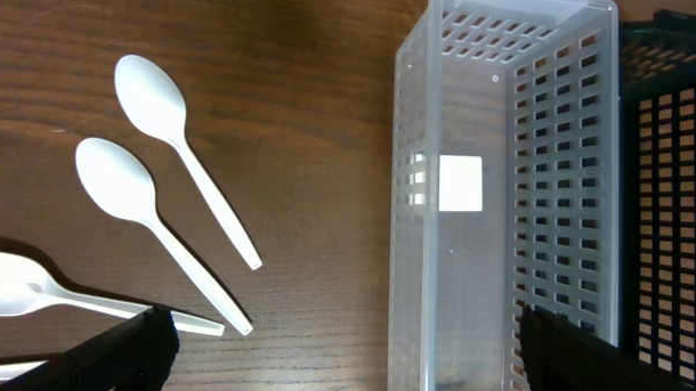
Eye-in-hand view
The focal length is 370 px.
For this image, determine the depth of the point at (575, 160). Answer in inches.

approx. 10.0 in

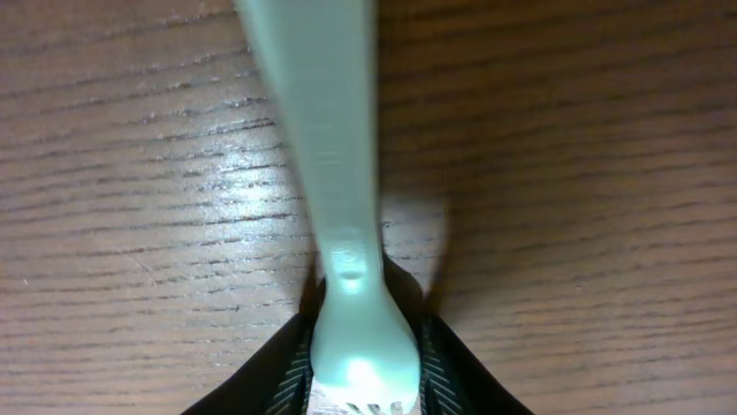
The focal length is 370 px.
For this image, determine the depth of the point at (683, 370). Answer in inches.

approx. 4.0 in

